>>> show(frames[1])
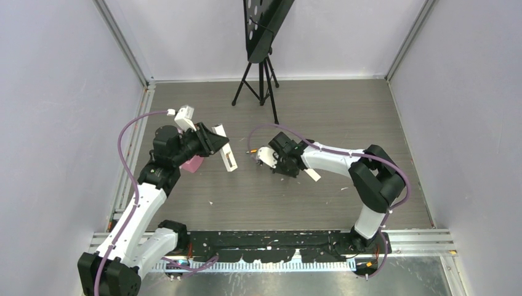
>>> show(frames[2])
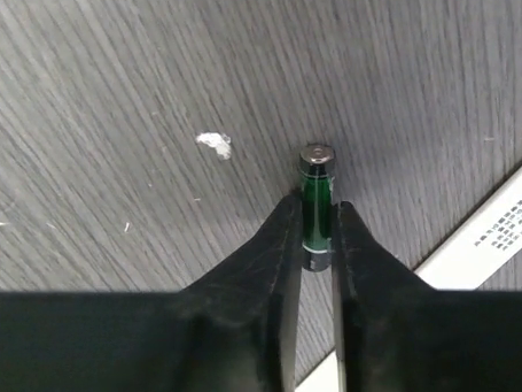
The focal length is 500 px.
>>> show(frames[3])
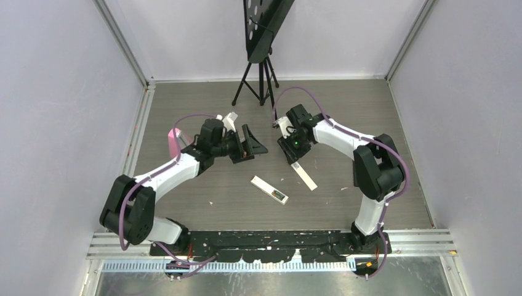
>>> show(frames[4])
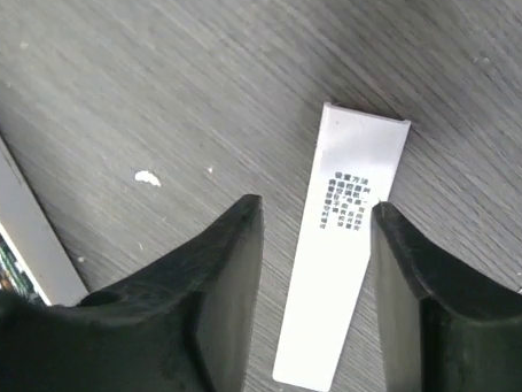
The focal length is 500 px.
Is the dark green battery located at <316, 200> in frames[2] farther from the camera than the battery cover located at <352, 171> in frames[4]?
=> nope
